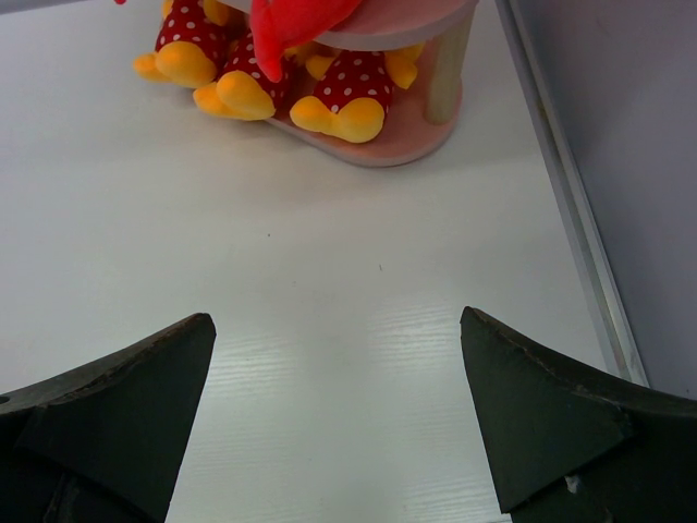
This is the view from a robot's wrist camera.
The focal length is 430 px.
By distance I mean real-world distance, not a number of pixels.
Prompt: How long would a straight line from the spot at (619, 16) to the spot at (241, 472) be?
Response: 54.2 cm

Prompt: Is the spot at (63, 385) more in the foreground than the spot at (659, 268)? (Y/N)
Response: Y

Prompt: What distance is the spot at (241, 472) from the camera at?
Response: 39.6 cm

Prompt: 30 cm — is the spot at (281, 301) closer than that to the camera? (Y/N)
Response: N

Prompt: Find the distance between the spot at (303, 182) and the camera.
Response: 48.0 cm

